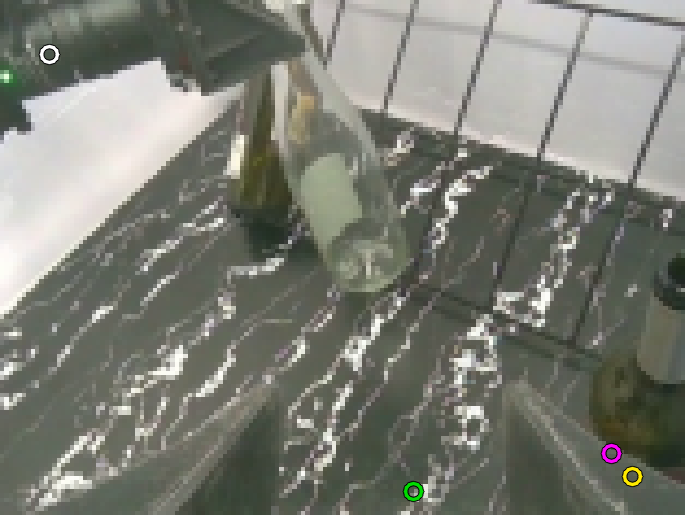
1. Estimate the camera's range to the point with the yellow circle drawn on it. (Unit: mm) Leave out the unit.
88
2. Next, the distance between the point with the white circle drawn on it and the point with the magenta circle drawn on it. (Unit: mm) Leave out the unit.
447
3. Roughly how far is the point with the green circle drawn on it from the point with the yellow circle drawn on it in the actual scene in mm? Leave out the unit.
479
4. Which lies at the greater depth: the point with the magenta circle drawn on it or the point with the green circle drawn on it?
point with the green circle drawn on it
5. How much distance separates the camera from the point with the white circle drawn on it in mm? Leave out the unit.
450
